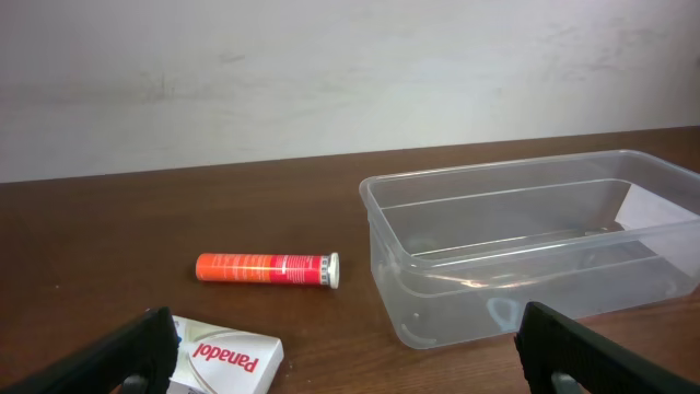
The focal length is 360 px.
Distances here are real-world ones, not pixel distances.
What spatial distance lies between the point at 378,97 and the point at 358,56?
78mm

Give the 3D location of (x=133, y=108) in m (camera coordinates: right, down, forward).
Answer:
(-0.335, -0.138, 0.544)

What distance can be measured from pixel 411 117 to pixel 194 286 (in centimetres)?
45.8

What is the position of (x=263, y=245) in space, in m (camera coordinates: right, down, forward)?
(-0.102, 0.055, 0.411)

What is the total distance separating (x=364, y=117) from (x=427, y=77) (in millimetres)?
128

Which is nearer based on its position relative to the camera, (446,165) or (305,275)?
(305,275)

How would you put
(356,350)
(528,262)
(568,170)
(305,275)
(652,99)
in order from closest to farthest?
(528,262), (356,350), (305,275), (568,170), (652,99)

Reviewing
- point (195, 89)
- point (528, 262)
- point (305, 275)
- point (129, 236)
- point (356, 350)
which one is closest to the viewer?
point (528, 262)

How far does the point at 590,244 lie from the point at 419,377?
0.530 ft

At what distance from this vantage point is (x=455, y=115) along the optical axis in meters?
0.659

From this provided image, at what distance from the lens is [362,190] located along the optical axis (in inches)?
12.46

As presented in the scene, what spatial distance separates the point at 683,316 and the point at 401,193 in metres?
0.277

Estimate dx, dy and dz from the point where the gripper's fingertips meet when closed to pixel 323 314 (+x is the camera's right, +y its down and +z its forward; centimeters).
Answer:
(-2.4, 7.2, 22.8)

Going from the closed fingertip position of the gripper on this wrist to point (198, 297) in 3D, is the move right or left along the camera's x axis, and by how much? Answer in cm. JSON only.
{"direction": "left", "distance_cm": 14.6}

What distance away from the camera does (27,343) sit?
29.6cm

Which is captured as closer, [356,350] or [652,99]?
[356,350]

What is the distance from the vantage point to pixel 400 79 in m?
0.608

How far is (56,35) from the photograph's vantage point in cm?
48.2

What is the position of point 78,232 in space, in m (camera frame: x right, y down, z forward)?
(-0.337, 0.042, 0.434)

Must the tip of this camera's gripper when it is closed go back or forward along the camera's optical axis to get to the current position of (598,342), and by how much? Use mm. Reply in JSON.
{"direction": "back", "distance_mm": 25}

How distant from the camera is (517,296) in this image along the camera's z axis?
278 mm

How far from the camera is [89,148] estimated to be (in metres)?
0.557

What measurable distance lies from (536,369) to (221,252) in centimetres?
36.9

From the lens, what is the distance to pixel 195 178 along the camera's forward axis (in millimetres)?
561

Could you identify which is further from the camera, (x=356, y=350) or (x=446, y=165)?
(x=446, y=165)

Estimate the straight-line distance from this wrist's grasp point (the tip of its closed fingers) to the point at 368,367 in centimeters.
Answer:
20.7

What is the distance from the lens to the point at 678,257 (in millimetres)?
304
